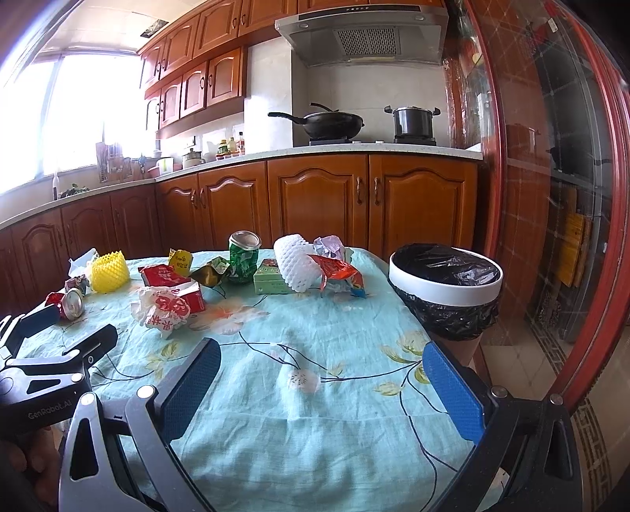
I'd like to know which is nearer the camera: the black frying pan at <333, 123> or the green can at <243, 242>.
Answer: the green can
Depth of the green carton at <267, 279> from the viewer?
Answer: about 348 mm
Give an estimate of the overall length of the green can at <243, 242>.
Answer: about 87 mm
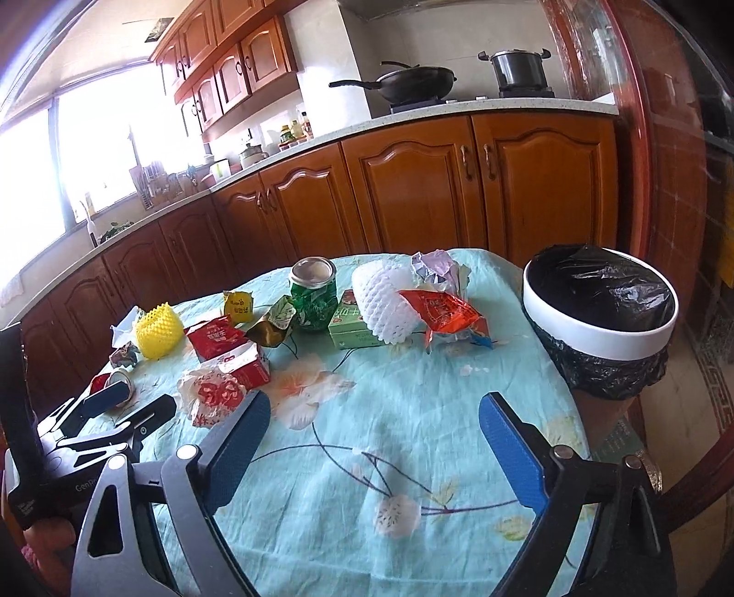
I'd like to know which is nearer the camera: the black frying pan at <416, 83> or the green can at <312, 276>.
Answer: the green can
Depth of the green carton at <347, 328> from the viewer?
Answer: about 286 mm
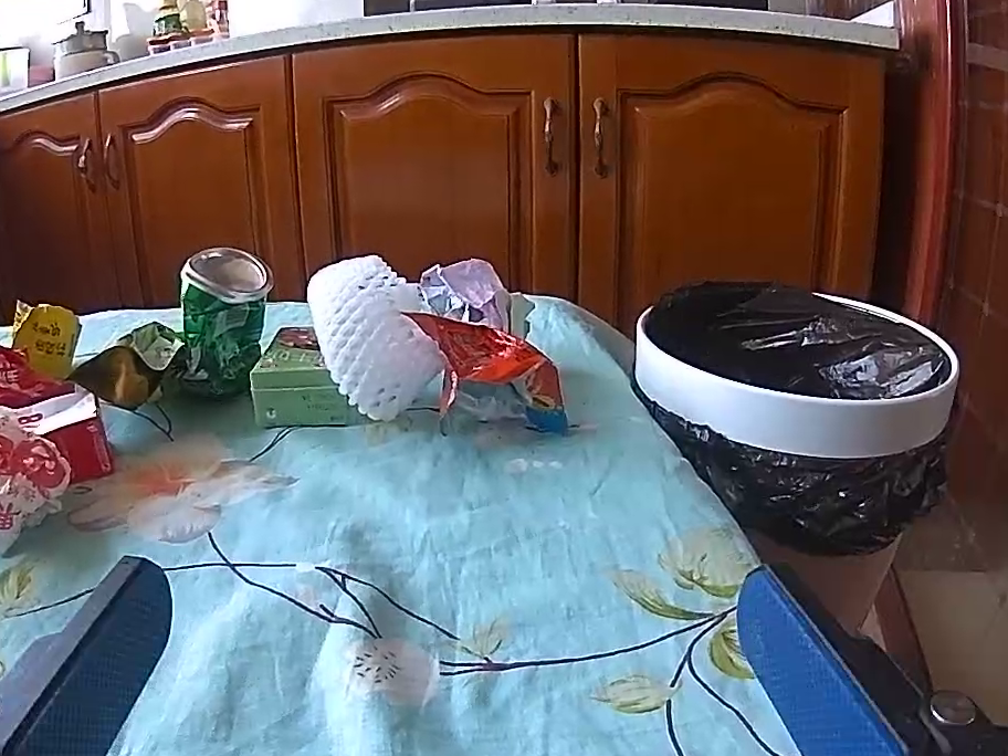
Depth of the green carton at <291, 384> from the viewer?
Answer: about 343 mm
